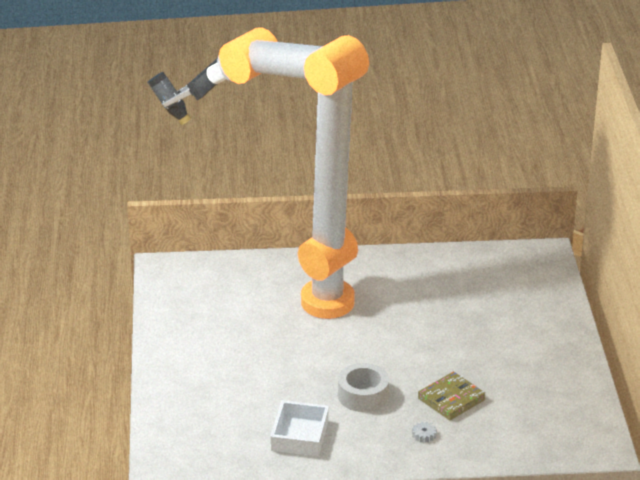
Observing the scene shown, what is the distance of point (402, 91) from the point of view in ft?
21.328

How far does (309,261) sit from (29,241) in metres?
1.704

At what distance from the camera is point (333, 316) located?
432.2 centimetres

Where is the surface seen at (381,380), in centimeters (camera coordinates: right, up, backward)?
(13.3, -30.5, -406.6)

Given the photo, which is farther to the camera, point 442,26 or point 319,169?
point 442,26

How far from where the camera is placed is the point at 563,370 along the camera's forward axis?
417.4cm

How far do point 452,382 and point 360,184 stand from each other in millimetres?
1975

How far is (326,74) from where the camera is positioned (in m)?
3.959

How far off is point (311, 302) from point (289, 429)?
0.417 metres

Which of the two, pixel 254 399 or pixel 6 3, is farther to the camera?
pixel 6 3

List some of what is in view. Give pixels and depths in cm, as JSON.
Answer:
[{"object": "tray", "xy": [299, 428], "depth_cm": 400.2}]

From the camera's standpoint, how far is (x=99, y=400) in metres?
5.108

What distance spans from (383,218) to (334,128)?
0.532 metres

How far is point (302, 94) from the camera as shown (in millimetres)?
6482

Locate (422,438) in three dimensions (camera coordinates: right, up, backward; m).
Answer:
(0.217, -0.420, -3.967)

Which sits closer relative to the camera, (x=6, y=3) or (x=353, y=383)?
(x=353, y=383)

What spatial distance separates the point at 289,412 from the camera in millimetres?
4029

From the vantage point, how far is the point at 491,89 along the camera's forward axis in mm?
6514
